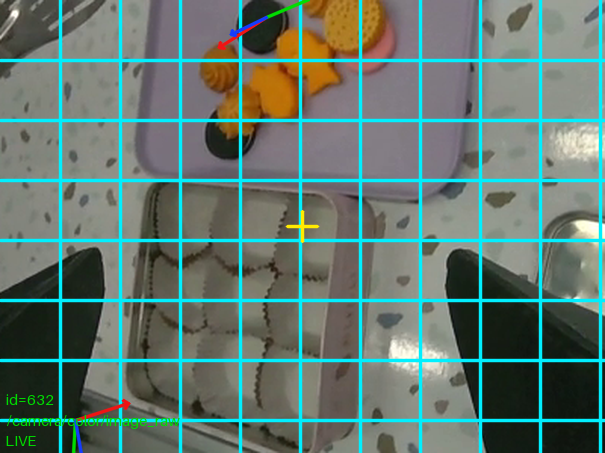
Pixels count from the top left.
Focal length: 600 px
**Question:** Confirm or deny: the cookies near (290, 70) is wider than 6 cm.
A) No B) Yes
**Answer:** A)

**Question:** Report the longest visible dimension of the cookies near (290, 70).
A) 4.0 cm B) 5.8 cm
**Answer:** B)

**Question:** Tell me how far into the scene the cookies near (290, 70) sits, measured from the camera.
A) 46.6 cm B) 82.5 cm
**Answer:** A)

